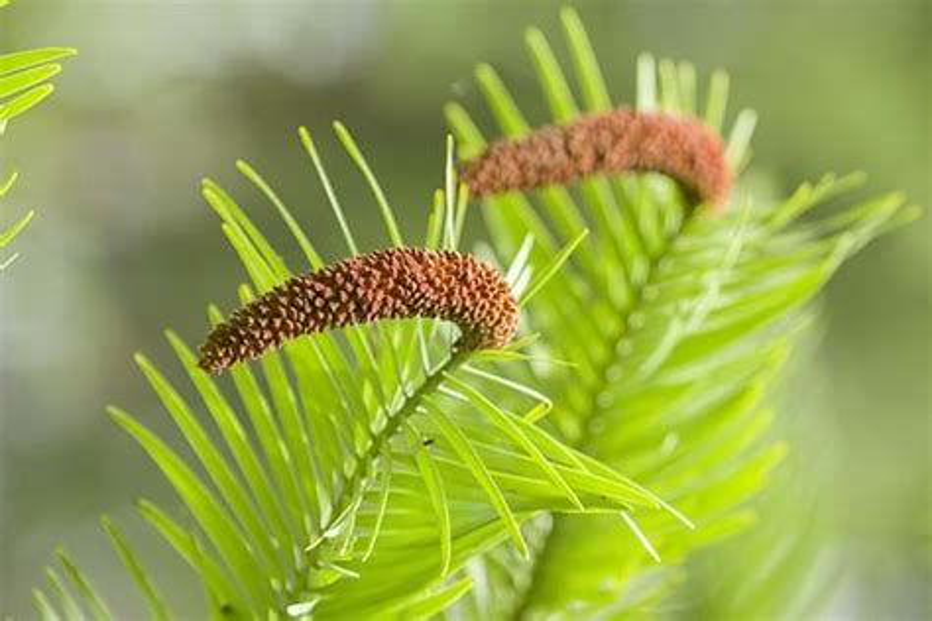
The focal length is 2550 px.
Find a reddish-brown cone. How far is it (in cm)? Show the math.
Position in the image: (372, 303)
Opposite edges: (207, 338), (506, 283)
Apparent size = √((506 - 207)² + (338 - 283)²) = 304 px
Real size ≈ 5.0 cm
Distance = focal length · real size / apparent size = 2550 · 5.0 / 304 = 41.9 cm
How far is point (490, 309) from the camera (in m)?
0.43
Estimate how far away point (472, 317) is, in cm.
42.5
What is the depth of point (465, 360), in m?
0.44
